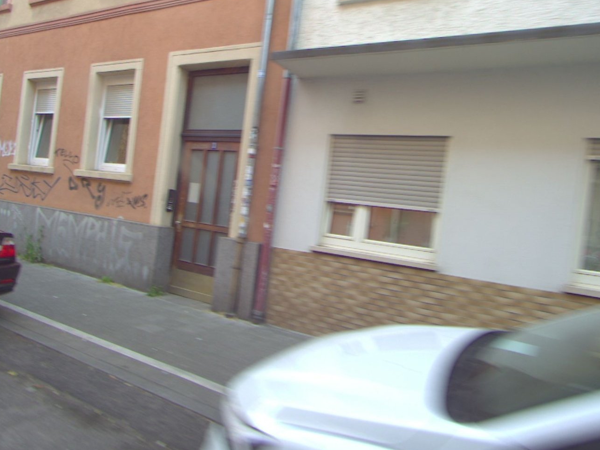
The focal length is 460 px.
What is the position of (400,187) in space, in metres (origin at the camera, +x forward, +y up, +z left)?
(5.37, 0.41, -1.17)

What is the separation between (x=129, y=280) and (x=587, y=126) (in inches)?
253

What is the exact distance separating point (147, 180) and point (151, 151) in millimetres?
454

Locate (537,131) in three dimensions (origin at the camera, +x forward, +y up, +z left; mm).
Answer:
(4653, 906, -2382)

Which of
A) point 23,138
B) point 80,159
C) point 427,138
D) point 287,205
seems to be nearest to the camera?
point 427,138

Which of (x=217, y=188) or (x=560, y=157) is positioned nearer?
(x=560, y=157)

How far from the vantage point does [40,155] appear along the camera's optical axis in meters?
9.79

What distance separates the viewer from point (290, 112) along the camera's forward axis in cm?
614

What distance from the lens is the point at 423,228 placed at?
5509 mm

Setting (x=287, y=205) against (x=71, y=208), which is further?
(x=71, y=208)

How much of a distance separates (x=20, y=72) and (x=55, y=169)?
2533 millimetres

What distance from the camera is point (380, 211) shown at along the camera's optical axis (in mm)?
5782

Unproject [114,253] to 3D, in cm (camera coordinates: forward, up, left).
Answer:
(751, -46, 306)

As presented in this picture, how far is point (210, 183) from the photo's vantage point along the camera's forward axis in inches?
289

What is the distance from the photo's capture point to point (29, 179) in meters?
9.12

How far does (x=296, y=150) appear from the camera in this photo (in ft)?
19.8

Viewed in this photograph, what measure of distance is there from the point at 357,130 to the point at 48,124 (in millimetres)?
7540

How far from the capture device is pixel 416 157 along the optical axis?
528 centimetres

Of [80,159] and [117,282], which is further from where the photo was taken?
[80,159]

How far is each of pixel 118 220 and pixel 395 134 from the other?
4812 mm

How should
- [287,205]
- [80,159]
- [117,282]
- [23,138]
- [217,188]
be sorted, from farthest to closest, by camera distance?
[23,138]
[80,159]
[117,282]
[217,188]
[287,205]

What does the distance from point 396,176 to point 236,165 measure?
2.51m

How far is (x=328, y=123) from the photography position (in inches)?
229
